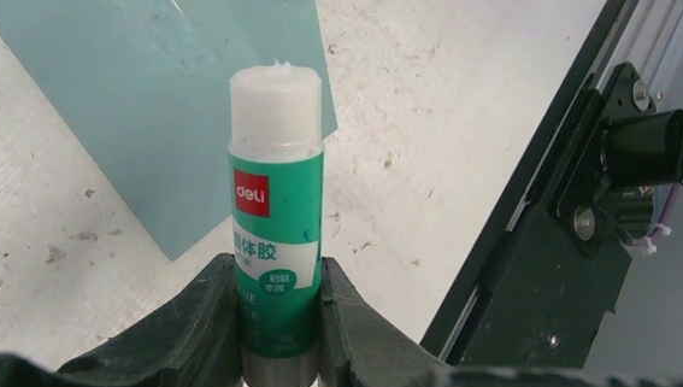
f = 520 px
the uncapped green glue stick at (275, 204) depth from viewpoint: 0.100 m
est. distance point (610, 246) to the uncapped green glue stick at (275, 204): 0.472 m
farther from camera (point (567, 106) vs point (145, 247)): point (567, 106)
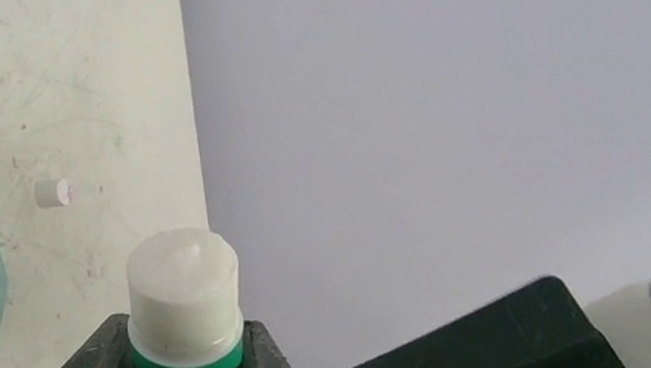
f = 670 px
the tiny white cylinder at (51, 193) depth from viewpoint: 0.456 m
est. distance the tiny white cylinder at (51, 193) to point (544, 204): 0.529 m
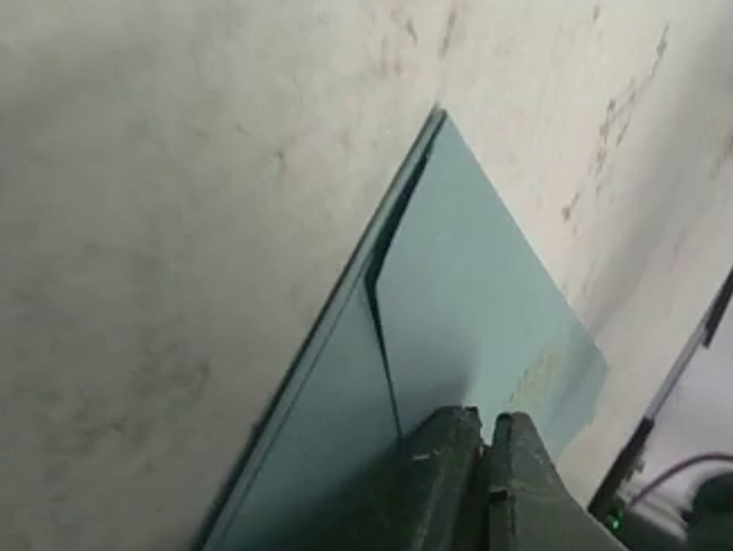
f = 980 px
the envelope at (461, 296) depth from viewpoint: 0.129 m
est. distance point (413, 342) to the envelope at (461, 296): 0.013 m
